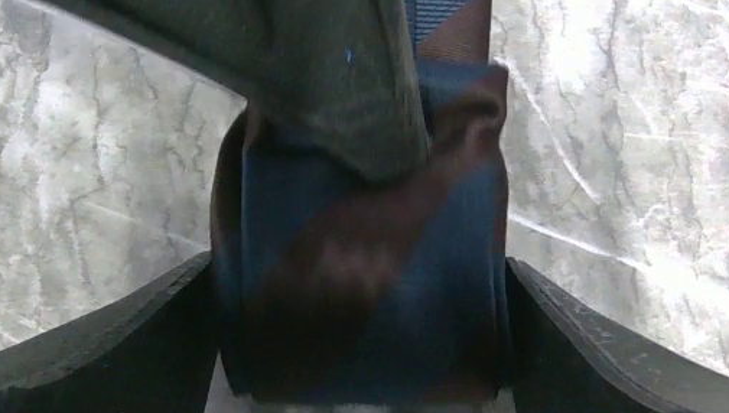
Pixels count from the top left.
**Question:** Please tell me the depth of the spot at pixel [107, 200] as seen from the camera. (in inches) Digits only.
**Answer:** 6.3

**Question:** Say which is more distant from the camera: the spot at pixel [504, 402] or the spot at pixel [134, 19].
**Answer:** spot at pixel [504, 402]

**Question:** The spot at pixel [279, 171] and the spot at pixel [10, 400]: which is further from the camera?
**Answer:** spot at pixel [279, 171]

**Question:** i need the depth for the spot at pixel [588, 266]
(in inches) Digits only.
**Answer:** 6.0

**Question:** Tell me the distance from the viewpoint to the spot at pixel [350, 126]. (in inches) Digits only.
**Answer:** 4.2

